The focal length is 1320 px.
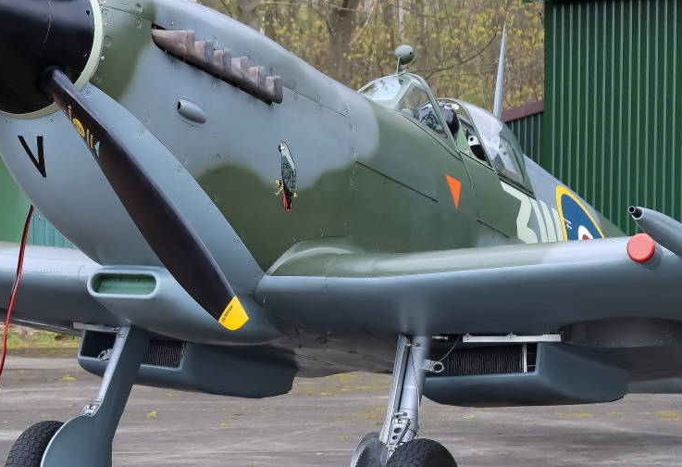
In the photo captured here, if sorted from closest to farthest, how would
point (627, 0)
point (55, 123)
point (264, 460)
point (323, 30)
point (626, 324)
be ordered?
point (55, 123) → point (626, 324) → point (264, 460) → point (627, 0) → point (323, 30)

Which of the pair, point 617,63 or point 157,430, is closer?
point 157,430

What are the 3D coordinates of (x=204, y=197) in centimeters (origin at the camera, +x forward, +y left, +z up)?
(645, 67, 17)

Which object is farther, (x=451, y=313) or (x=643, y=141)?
(x=643, y=141)

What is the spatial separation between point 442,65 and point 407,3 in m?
2.74

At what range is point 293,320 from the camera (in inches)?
277

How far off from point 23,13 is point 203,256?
4.47ft

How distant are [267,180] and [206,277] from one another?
2.99 feet

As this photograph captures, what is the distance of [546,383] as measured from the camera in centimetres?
713

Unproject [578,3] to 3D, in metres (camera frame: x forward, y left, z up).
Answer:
(20.46, -3.66, 3.55)

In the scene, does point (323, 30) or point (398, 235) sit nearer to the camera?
point (398, 235)

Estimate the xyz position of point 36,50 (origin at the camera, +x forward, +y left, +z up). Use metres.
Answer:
(5.66, 1.33, 0.80)

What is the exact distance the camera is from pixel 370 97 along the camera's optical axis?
8369mm

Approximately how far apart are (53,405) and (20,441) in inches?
272

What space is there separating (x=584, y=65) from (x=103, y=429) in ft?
48.5

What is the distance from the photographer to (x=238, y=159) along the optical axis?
6591mm

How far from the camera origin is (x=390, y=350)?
25.4ft

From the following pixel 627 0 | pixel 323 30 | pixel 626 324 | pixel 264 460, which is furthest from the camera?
pixel 323 30

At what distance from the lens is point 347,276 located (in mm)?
6686

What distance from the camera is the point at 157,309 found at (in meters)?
6.61

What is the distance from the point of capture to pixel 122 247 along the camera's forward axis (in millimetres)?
6514

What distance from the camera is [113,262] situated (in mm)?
6651

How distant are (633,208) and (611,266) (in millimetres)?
1183
